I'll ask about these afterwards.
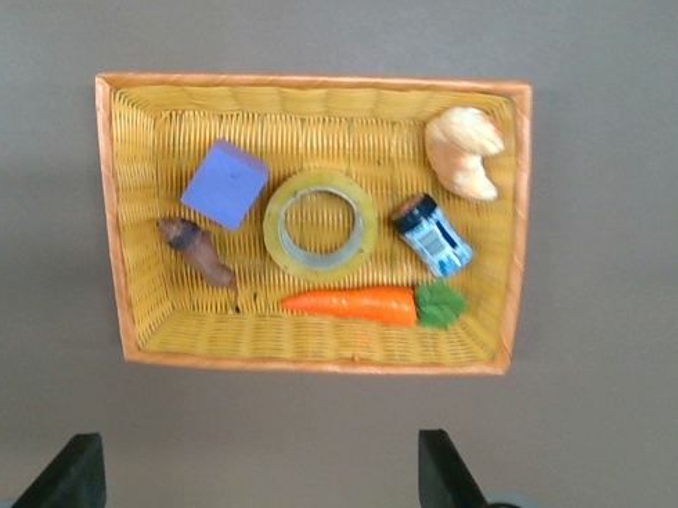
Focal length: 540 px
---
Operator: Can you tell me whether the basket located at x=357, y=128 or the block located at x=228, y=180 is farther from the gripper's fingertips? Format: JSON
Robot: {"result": "basket"}
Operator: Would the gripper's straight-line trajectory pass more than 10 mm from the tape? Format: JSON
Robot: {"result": true}
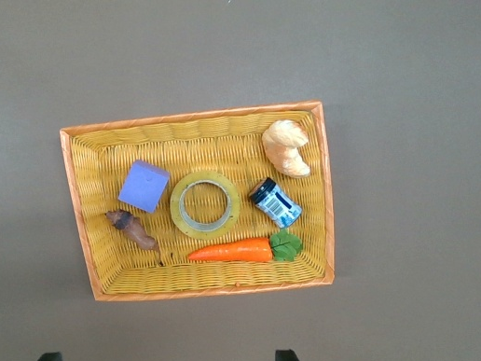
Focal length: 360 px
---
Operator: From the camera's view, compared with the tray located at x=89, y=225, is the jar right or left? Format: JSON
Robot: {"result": "right"}
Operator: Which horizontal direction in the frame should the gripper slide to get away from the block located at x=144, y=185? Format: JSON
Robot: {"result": "right"}
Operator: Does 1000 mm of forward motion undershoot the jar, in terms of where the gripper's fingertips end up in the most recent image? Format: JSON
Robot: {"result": false}
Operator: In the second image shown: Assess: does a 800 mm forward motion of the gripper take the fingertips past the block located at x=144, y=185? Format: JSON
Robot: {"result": true}
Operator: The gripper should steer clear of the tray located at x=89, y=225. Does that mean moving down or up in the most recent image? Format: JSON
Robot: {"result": "down"}
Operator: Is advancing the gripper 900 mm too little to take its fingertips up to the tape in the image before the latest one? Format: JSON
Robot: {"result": false}
